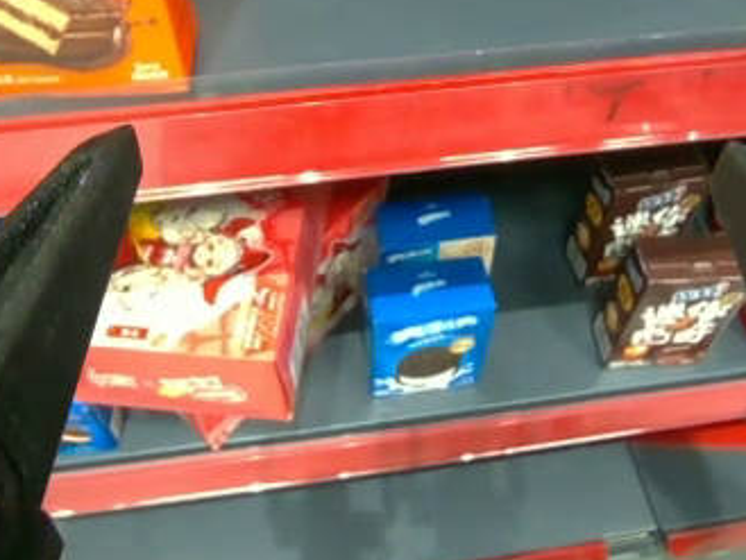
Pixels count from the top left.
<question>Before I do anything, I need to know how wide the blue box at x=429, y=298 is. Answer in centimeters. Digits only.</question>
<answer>9.5</answer>
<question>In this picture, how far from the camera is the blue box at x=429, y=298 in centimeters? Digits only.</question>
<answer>57.0</answer>
